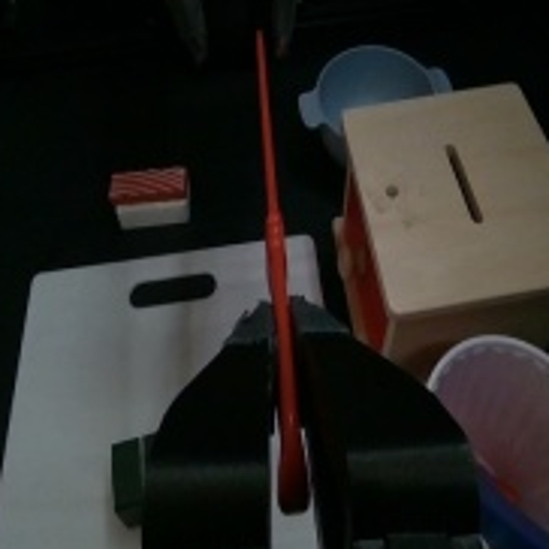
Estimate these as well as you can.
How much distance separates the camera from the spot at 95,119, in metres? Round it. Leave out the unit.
0.53
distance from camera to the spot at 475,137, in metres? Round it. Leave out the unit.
0.34
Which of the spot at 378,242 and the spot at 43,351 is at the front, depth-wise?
spot at 378,242
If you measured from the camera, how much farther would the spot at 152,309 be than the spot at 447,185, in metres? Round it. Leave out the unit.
0.08
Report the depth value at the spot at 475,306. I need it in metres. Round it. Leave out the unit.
0.29
